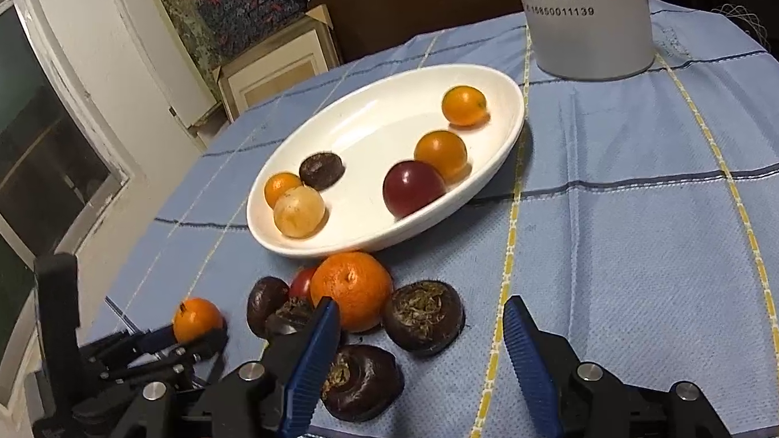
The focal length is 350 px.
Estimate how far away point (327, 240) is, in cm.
25.9
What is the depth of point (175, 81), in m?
1.165
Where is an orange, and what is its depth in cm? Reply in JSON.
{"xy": [355, 280], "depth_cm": 18.4}
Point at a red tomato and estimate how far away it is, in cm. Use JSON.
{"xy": [301, 282], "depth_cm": 21.0}
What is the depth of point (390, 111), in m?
0.376
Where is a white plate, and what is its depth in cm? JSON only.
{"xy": [374, 128], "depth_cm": 37.1}
